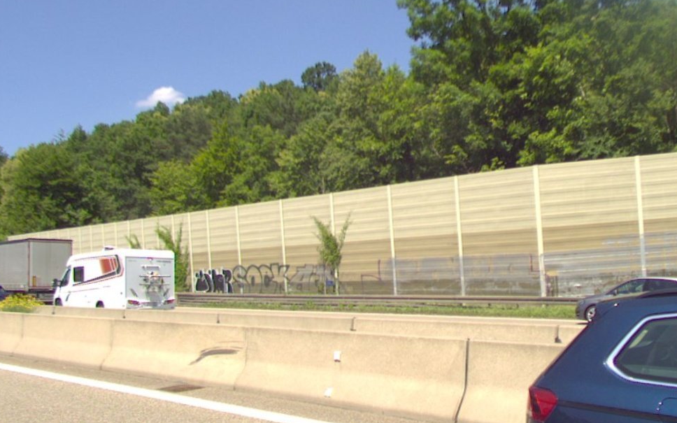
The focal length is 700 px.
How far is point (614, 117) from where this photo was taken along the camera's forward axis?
29087 mm

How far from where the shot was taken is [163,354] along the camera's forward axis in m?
10.5

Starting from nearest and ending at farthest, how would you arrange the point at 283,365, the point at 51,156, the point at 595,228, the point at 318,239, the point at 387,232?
1. the point at 283,365
2. the point at 595,228
3. the point at 387,232
4. the point at 318,239
5. the point at 51,156

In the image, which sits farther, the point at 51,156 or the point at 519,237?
the point at 51,156

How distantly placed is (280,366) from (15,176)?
237 ft

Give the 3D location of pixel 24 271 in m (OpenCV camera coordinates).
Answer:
(-18.08, 3.44, 41.53)

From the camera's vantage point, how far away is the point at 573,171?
93.3 feet

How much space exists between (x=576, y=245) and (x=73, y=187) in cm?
5687

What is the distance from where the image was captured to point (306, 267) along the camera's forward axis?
3819cm

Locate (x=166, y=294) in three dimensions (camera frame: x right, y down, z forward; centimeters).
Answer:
(-623, 294, 2574)

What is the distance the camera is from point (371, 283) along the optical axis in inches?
1379

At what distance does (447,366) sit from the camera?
6824 millimetres

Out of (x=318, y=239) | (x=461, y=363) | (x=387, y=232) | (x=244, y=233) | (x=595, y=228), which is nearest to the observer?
(x=461, y=363)

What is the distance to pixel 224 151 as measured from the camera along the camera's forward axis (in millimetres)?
62974

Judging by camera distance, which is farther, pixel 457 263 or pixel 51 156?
pixel 51 156

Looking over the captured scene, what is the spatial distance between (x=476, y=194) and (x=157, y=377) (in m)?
22.6

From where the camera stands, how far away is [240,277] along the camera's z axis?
138 ft

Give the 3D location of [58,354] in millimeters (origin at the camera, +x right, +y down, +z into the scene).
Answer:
(-4935, 2469, 12560)

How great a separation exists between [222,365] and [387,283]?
25.1 metres

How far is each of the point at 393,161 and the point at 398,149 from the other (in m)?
5.02

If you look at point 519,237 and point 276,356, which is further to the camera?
point 519,237

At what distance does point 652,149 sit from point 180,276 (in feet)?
68.8

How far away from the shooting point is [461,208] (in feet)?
103
